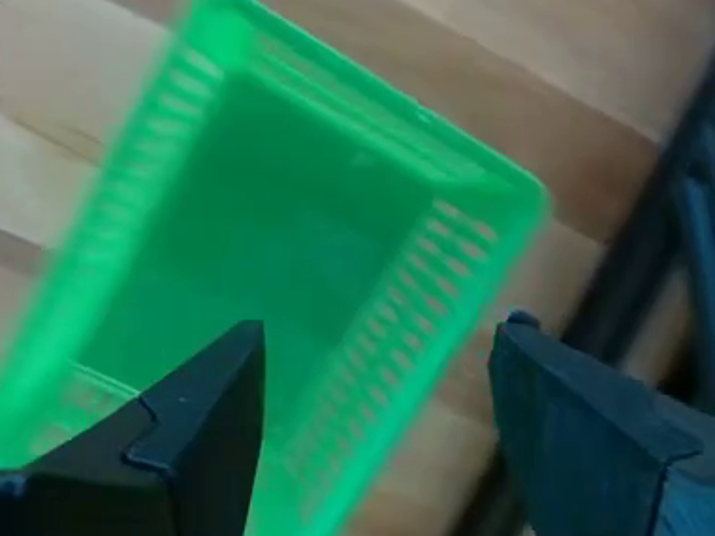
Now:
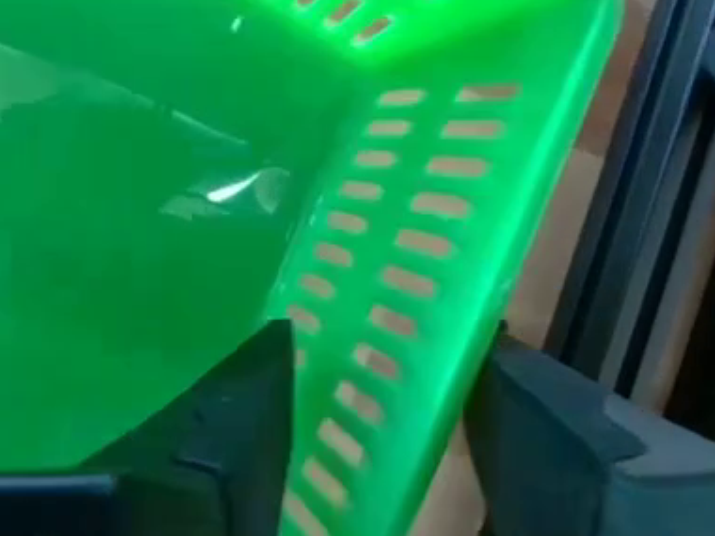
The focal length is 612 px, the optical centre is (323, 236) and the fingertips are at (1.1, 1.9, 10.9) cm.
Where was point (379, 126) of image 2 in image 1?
[435, 225]
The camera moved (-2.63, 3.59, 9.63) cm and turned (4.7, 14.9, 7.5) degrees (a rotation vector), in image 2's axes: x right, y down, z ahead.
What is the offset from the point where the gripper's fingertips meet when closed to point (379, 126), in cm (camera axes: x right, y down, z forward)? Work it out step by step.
In image 1: (435, 225)
Lens distortion: small
Without the rotation = (435, 225) rotated by (-4.7, -14.9, -7.5) degrees = (276, 271)
Shift in y = 271 − 126 = 145 px
Pixels from centre = 271 − 236 = 35 px
Depth = (focal length × move down − pixels from centre × move ahead) / shift = (612 × 3.59 − 35 × 9.63) / 145 = (2197.08 − 337.05) / 145 = 1860.03 / 145 = 12.8 cm
Right of the camera = (x − centre x) × depth / focal length = (379 − 323) × 12.8 / 612 = 1.2 cm
Down from the camera = (y − centre y) × depth / focal length = (126 − 236) × 12.8 / 612 = -2.3 cm
Offset = (right, down, depth) − fingertips = (1.2, -2.3, 12.8) − (1.1, 1.9, 10.9) = (0.1, -4.2, 1.9) cm
Would the fingertips close on that exact spot? no
